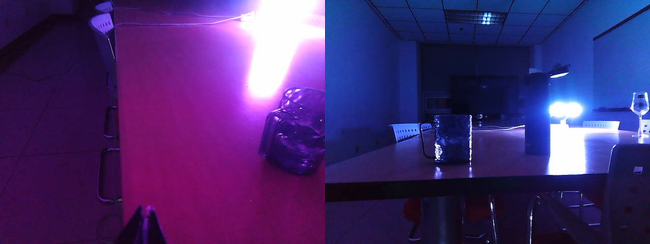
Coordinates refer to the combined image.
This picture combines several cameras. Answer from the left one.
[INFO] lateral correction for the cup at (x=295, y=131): Right
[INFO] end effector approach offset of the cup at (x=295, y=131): 7 in
